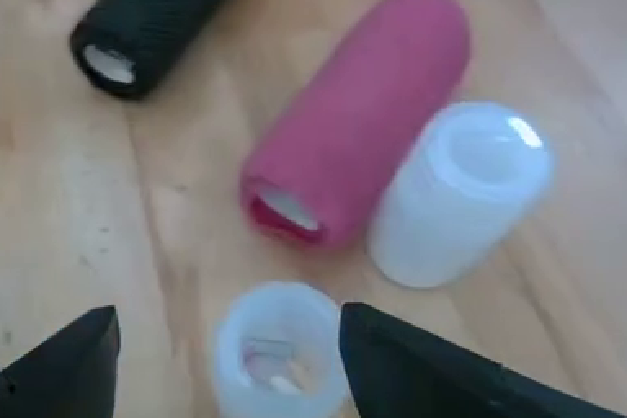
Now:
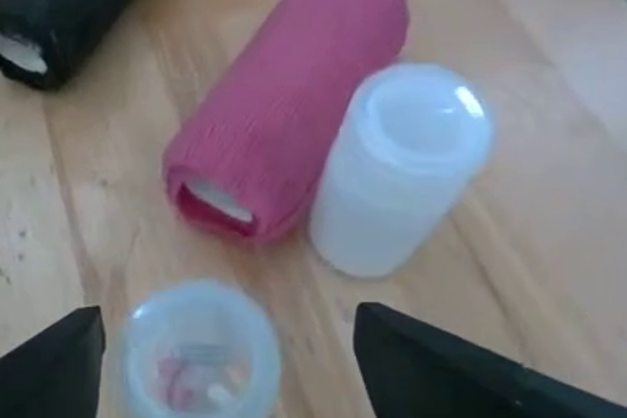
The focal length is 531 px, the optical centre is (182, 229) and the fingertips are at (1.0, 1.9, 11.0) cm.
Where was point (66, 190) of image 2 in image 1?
[145, 192]
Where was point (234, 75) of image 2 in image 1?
[308, 97]
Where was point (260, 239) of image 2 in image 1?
[326, 247]
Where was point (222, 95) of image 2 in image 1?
[297, 114]
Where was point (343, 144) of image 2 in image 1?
[411, 168]
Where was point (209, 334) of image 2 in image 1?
[277, 329]
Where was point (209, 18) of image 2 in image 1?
[282, 35]
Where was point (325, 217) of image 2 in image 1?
[386, 231]
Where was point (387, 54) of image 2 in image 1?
[451, 84]
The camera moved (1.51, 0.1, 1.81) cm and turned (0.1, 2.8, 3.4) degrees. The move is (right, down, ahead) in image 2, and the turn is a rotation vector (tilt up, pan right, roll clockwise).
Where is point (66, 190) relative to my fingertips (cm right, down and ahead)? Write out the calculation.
Same point in image 1: (145, 192)
Lens distortion: small
Corrected for the turn = (145, 192) rotated by (-0.1, -2.8, -3.4) degrees = (117, 196)
Shift in x = 117 - 66 = 51 px
Pixels from centre = 117 - 182 = -65 px
Depth = (focal length * move right - pixels from centre * move ahead) / shift = (531 * 1.51 - (-65) * 1.81) / 51 = (801.81 - (-117.65)) / 51 = 919.46 / 51 = 18.0 cm
Right of the camera = (x - centre x) * depth / focal length = (66 - 182) * 18.0 / 531 = -3.9 cm
Down from the camera = (y - centre y) * depth / focal length = (190 - 229) * 18.0 / 531 = -1.3 cm
Offset = (right, down, depth) - fingertips = (-3.9, -1.3, 18.0) - (1.0, 1.9, 11.0) = (-4.9, -3.2, 7.0) cm
Is that point where the fingertips would close? no
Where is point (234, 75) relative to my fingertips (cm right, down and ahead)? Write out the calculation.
Same point in image 1: (308, 97)
Lens distortion: small
Corrected for the turn = (308, 97) rotated by (-0.1, -2.8, -3.4) degrees = (273, 93)
Shift in x = 273 - 234 = 39 px
Pixels from centre = 273 - 182 = 91 px
Depth = (focal length * move right - pixels from centre * move ahead) / shift = (531 * 1.51 - 91 * 1.81) / 39 = (801.81 - 164.71) / 39 = 637.1 / 39 = 16.3 cm
Right of the camera = (x - centre x) * depth / focal length = (234 - 182) * 16.3 / 531 = 1.6 cm
Down from the camera = (y - centre y) * depth / focal length = (75 - 229) * 16.3 / 531 = -4.7 cm
Offset = (right, down, depth) - fingertips = (1.6, -4.7, 16.3) - (1.0, 1.9, 11.0) = (0.6, -6.6, 5.3) cm
Is that point where the fingertips would close? no
